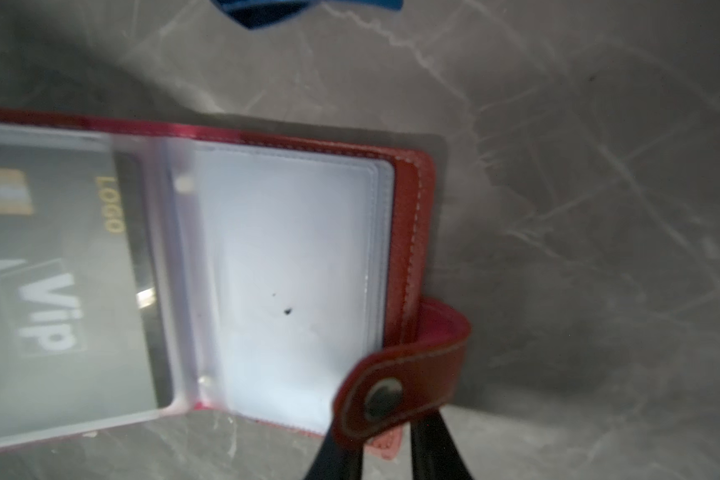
Seen from the gripper's frame, the fingertips reach the grey VIP credit card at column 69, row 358 by moving 3.8 inches to the left, 0.7 inches up and 0.1 inches back.
